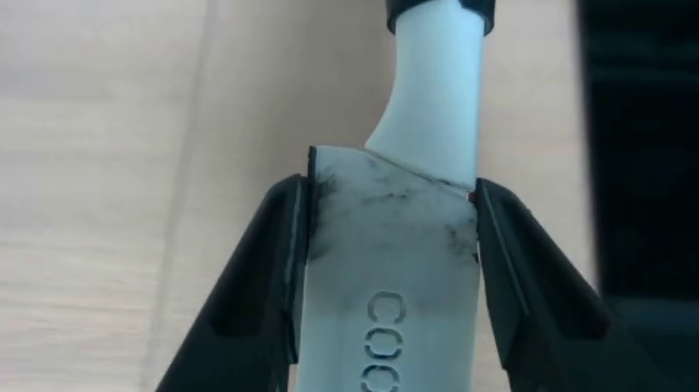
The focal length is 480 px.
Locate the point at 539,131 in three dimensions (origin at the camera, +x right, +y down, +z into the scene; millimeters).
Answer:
(95, -32, 240)

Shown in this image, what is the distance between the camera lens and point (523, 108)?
0.244 metres

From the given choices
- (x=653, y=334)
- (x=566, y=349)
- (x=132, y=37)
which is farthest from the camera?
(x=132, y=37)

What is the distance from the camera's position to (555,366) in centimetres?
7.4

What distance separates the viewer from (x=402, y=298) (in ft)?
0.372

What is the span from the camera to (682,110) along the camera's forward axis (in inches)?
9.41

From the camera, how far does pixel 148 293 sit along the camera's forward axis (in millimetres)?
220

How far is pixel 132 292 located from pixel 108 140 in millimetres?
80

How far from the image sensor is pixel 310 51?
260 mm

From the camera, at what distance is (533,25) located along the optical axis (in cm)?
26.0

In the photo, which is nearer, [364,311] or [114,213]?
[364,311]

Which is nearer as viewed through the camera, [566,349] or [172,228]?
[566,349]

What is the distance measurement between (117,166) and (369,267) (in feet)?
0.584

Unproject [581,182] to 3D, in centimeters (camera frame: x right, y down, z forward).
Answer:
(11.1, -0.6, 23.0)

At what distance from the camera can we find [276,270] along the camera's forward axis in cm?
9.3

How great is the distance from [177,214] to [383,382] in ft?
0.505

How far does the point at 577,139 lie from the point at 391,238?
16.4 cm

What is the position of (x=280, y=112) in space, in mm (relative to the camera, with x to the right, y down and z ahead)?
(-35, -43, 248)

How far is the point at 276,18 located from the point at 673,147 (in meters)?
0.215

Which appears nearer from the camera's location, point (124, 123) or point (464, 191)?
point (464, 191)

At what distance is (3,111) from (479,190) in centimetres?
25.5

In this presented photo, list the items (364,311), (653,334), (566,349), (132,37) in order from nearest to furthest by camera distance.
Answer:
(566,349) → (364,311) → (653,334) → (132,37)

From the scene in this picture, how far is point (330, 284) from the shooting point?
0.376 ft
